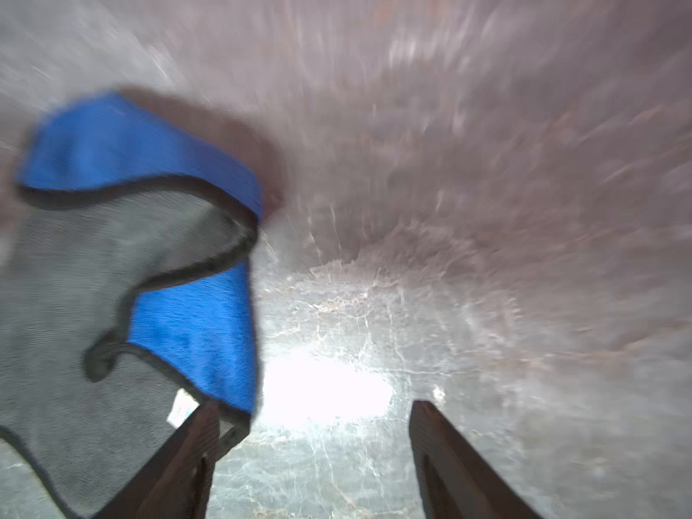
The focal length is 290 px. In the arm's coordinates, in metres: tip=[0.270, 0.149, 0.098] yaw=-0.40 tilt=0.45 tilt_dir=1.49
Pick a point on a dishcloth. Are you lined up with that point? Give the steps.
Dishcloth: at (48, 287)
Where the gripper would land: (333, 335)
Offset right in the image ≈ -0.205 m
Offset up in the image ≈ 0.023 m
Image right, in the arm's axes = (cos(yaw), sin(yaw)) = (cos(-0.40), sin(-0.40)) = (0.921, -0.389)
Image up, in the arm's axes = (-sin(yaw), cos(yaw)) = (0.389, 0.921)
Move = offset right × image right + offset up × image up = -0.205 × (0.921, -0.389) + 0.023 × (0.389, 0.921) = (-0.180, 0.101) m
Goal = tip + move = (0.270, 0.149) + (-0.180, 0.101) = (0.090, 0.250) m
Length of the move = √((-0.180)² + 0.101²) = 0.206 m
Lined up (within 0.02 m)? 0.206 ≥ 0.02, so no
